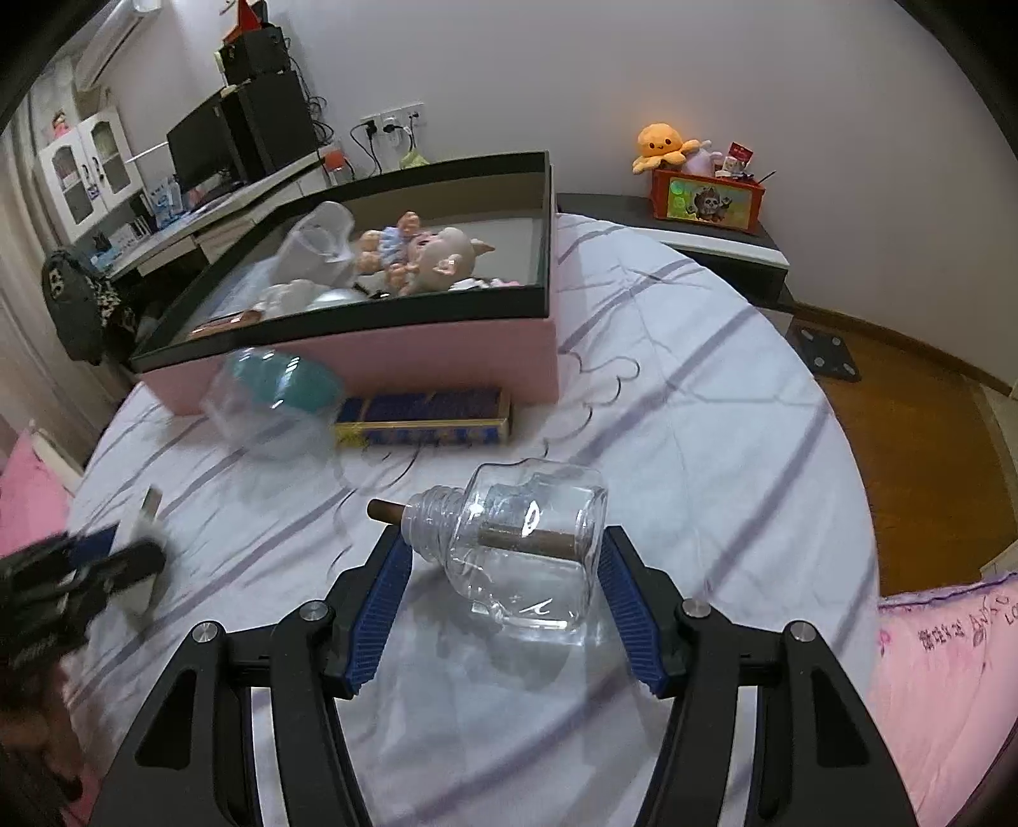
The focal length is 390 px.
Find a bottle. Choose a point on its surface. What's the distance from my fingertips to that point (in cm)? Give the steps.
Where the fingertips would meet: pixel (504, 544), depth ≈ 12.9 cm
Bottle: pixel (514, 541), depth ≈ 10.3 cm
Forward = object depth - fingertip depth = 10.3 - 12.9 = -2.6 cm
Right of the fingertips ≈ 0.2 cm
Down from the fingertips ≈ -0.8 cm
Straight-line distance = √(forward² + right² + down²) = √((-2.6)² + 0.2² + (-0.8)²) = 2.7 cm
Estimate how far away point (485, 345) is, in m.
0.15
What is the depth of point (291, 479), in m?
0.17
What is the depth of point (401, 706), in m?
0.10
